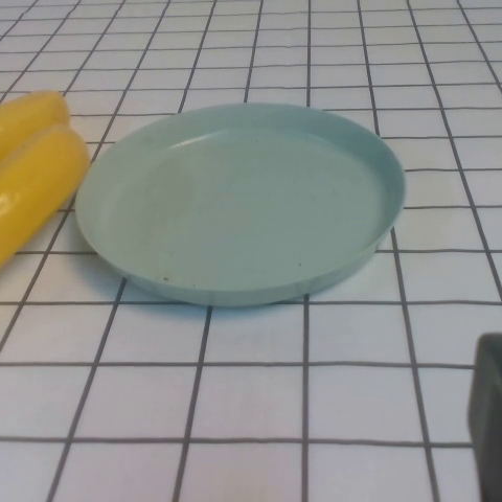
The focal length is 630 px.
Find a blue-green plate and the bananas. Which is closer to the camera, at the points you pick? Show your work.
Blue-green plate: pixel (244, 199), depth ≈ 39.5 cm
Bananas: pixel (13, 199), depth ≈ 33.5 cm
Compare the depths: 33.5 < 39.5
Answer: bananas
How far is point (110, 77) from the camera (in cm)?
54.7
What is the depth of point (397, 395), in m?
0.284
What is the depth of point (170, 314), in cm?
32.9
